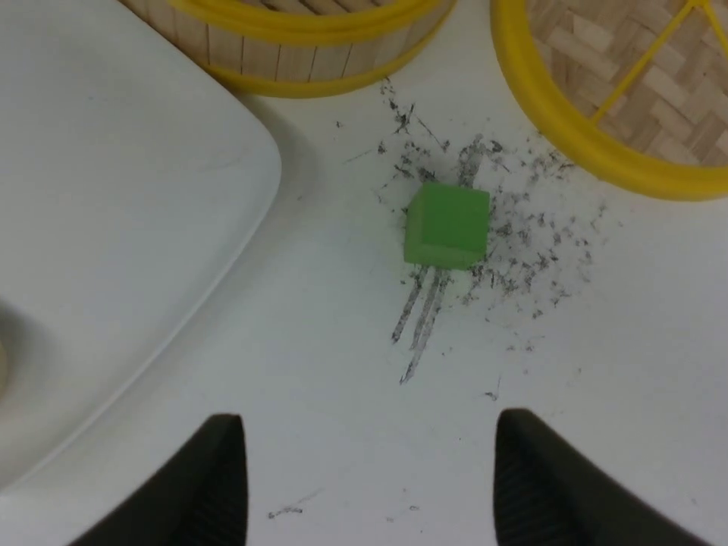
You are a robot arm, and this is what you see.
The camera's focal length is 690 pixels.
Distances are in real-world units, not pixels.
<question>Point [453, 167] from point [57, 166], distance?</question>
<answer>roughly 21.4 centimetres</answer>
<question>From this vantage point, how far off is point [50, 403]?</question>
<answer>roughly 31.8 centimetres</answer>
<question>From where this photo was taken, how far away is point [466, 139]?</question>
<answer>roughly 40.5 centimetres</answer>
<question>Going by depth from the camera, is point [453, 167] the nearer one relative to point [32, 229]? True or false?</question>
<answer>false</answer>
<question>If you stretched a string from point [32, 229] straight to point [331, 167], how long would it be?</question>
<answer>roughly 15.8 centimetres</answer>
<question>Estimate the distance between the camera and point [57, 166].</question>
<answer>roughly 35.0 centimetres</answer>
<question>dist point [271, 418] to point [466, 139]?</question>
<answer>roughly 19.5 centimetres</answer>
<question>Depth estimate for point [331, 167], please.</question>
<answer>roughly 38.4 centimetres</answer>
